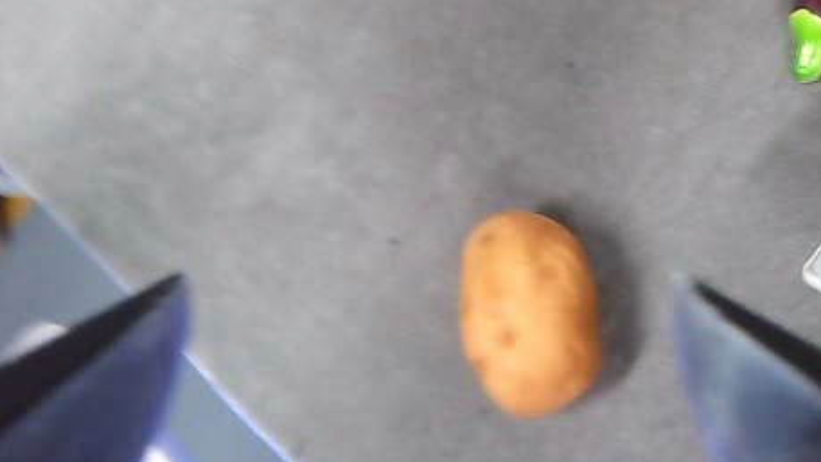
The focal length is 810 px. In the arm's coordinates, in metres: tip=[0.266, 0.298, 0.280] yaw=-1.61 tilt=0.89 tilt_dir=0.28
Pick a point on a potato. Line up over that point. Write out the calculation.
Potato: at (532, 311)
Spot straight below the gripper: (653, 451)
Error right in the picture ≈ -0.037 m
Error up in the picture ≈ 0.051 m
Picture right, in the arm's axes = (cos(yaw), sin(yaw)) = (cos(-1.61), sin(-1.61)) = (-0.039, -0.999)
Picture up, in the arm's axes = (-sin(yaw), cos(yaw)) = (0.999, -0.039)
Move = error right × picture right + error up × picture up = -0.037 × (-0.039, -0.999) + 0.051 × (0.999, -0.039) = (0.052, 0.035) m
New position = tip + move = (0.266, 0.298) + (0.052, 0.035) = (0.318, 0.333) m
Length of the move = √(0.052² + 0.035²) = 0.063 m
Lined up already (within 0.02 m)? 0.063 ≥ 0.02, so no
